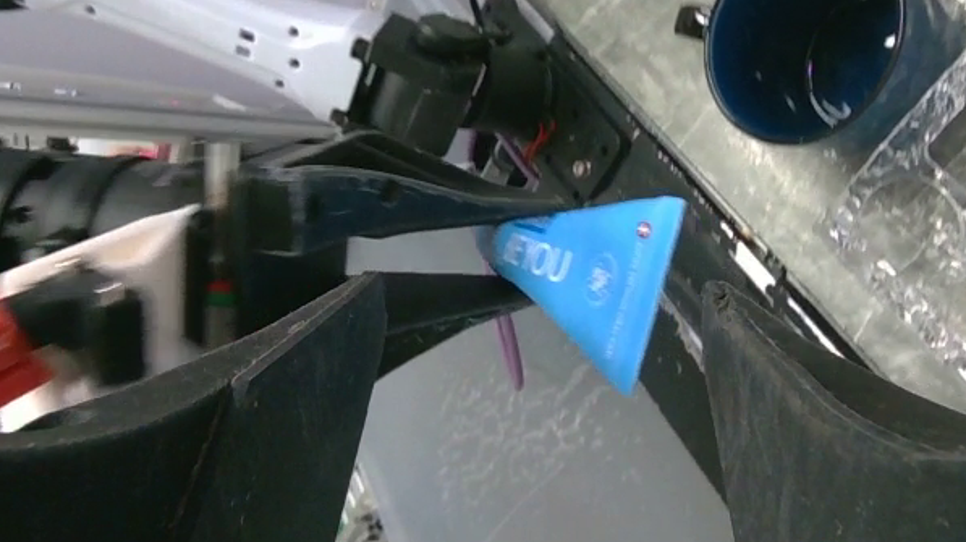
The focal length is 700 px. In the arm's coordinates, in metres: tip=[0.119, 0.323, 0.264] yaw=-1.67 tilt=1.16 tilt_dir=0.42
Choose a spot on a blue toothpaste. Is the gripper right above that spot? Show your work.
Blue toothpaste: pixel (584, 259)
Going straight down, the gripper lands at: (622, 283)
Gap right in the picture ≈ -0.018 m
Gap up in the picture ≈ 0.005 m
Picture right, in the arm's axes = (cos(yaw), sin(yaw)) = (cos(-1.67), sin(-1.67)) = (-0.099, -0.995)
Picture up, in the arm's axes = (-sin(yaw), cos(yaw)) = (0.995, -0.099)
Move = gap right · picture right + gap up · picture up = -0.018 · (-0.099, -0.995) + 0.005 · (0.995, -0.099) = (0.007, 0.017) m
Goal = tip + move = (0.119, 0.323) + (0.007, 0.017) = (0.126, 0.340) m
Distance to move = √(0.007² + 0.017²) = 0.018 m
Lined up (within 0.02 m)? 0.018 < 0.02, so yes
